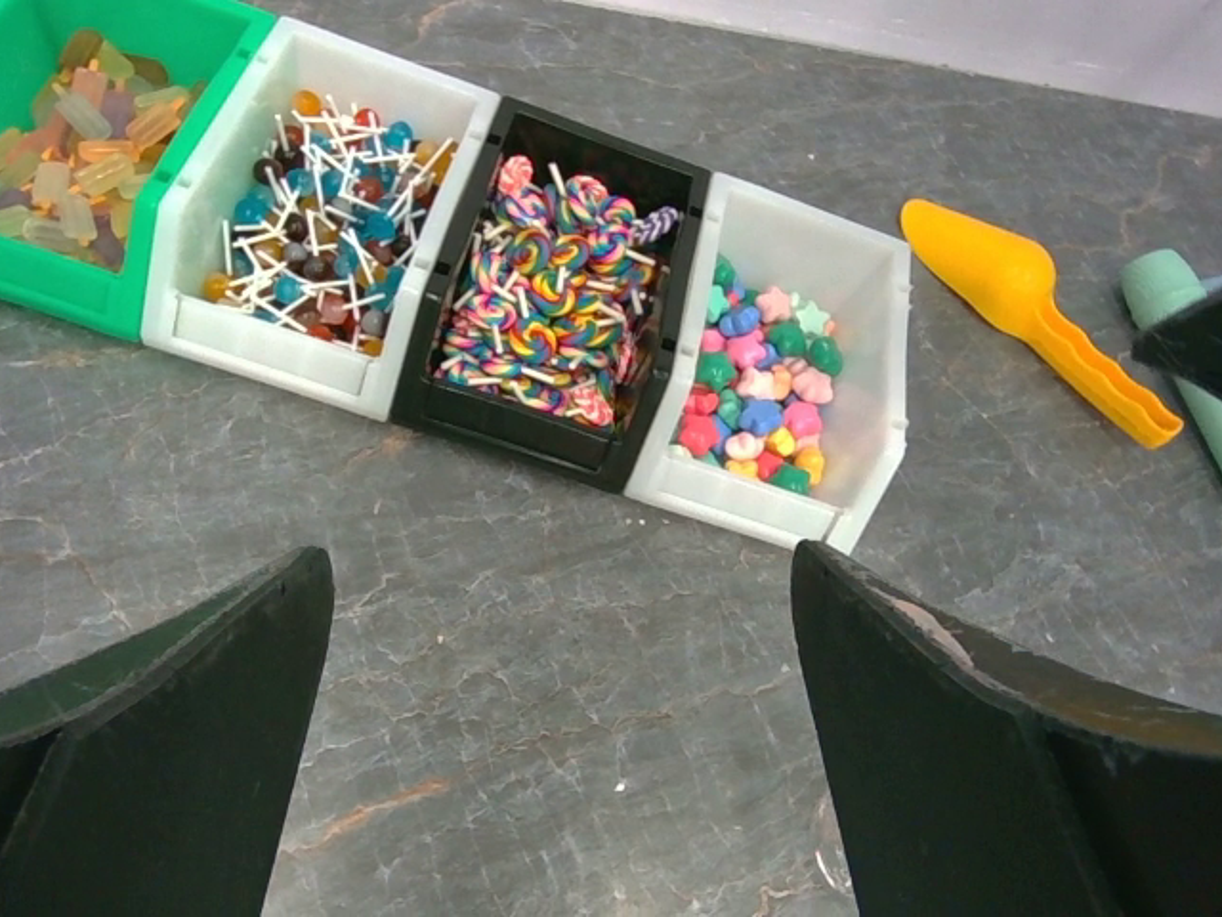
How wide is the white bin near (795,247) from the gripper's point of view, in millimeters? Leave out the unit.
120
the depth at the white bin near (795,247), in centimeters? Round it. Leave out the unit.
47
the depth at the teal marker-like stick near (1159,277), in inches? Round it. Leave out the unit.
22
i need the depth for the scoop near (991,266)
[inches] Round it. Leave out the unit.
21
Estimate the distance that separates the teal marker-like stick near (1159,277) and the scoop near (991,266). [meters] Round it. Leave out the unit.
0.14
